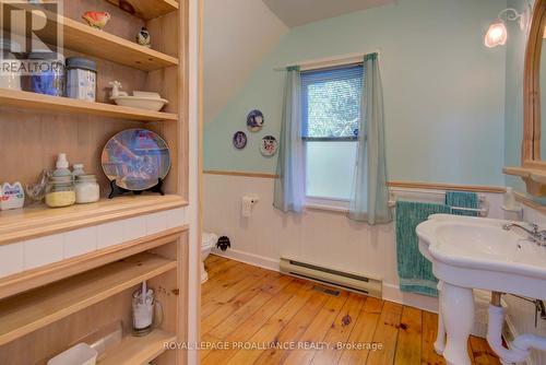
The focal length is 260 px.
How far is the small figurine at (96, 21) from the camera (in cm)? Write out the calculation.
Endpoints: (82, 17), (110, 18)
Real size ~ 9.8 cm
Size in the image = sqrt((110 - 82)**2 + (18 - 17)**2) = 28 px
Distance from the camera = focal length * real size / size in the image = 260 * 9.8 / 28 = 91.0 cm
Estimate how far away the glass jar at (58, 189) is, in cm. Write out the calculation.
Endpoints: (60, 176), (60, 207)
Real size ~ 10.0 cm
Size in the image = 207 - 176 = 31 px
Distance from the camera = focal length * real size / size in the image = 260 * 10.0 / 31 = 83.9 cm
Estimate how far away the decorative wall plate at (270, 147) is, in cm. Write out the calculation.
Endpoints: (269, 135), (269, 157)
Real size ~ 22.6 cm
Size in the image = 157 - 135 = 22 px
Distance from the camera = focal length * real size / size in the image = 260 * 22.6 / 22 = 267.1 cm
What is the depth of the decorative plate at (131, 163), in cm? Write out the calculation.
Endpoints: (100, 159), (171, 159)
Real size ~ 30.0 cm
Size in the image = 171 - 100 = 71 px
Distance from the camera = focal length * real size / size in the image = 260 * 30.0 / 71 = 109.9 cm
